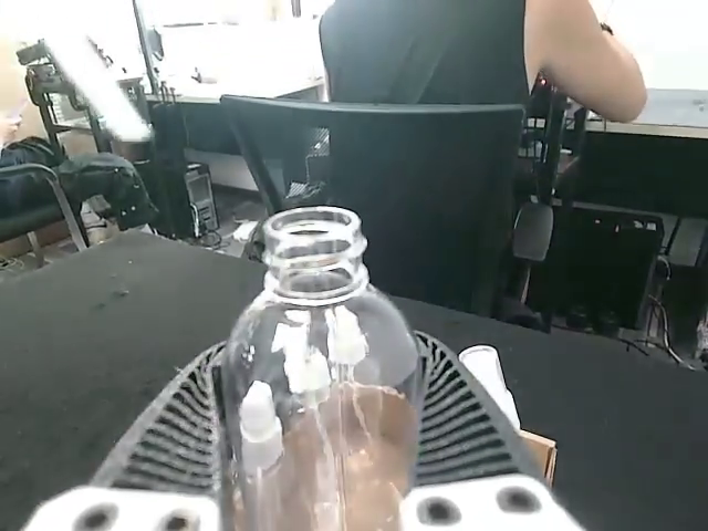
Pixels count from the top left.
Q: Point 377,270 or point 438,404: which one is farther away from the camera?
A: Point 377,270.
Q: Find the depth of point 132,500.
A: 75 millimetres.
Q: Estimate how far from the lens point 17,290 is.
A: 591 millimetres.
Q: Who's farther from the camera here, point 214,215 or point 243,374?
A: Point 214,215.
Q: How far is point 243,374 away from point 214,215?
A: 2422 millimetres.
